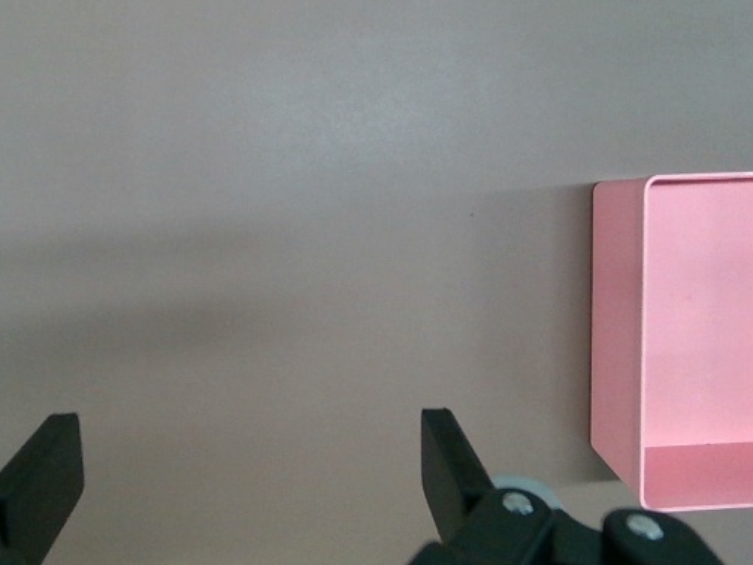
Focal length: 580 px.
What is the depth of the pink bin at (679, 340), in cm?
58.3
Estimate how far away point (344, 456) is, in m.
0.63
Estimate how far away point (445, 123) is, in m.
0.61
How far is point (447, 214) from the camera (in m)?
0.61
